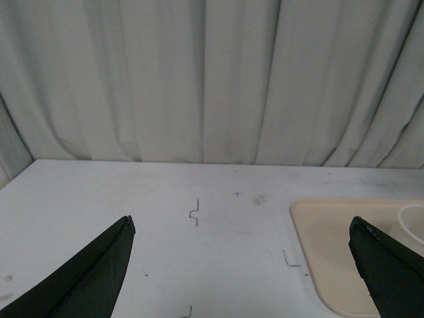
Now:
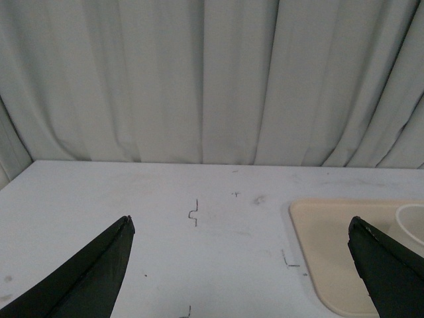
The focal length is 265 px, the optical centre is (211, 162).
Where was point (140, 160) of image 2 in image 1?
[141, 160]
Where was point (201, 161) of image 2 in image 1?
[202, 161]
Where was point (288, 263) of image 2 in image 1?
[289, 263]
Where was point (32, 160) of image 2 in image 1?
[33, 159]
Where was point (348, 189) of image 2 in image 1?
[349, 189]
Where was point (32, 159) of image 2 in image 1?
[32, 158]
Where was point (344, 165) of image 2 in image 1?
[345, 166]
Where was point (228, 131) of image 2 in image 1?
[229, 131]
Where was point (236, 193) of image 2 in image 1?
[237, 193]
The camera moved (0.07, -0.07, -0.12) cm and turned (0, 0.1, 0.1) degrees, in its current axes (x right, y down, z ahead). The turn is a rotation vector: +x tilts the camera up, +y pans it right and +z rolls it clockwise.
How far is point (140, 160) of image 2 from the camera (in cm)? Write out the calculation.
Same point in image 1: (141, 160)
Lens distortion: small
Corrected for the turn = (141, 160) rotated by (0, -0.1, -0.1) degrees = (141, 160)
Disparity in x = 141 - 140 = 1 px, too small to triangulate
Depth by eye: about 61.4 cm
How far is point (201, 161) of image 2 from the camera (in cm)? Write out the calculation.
Same point in image 1: (202, 161)
Lens distortion: small
Corrected for the turn = (202, 161) rotated by (0, -0.1, -0.1) degrees = (202, 161)
Disparity in x = 202 - 201 = 1 px, too small to triangulate
Depth by eye: about 61.0 cm
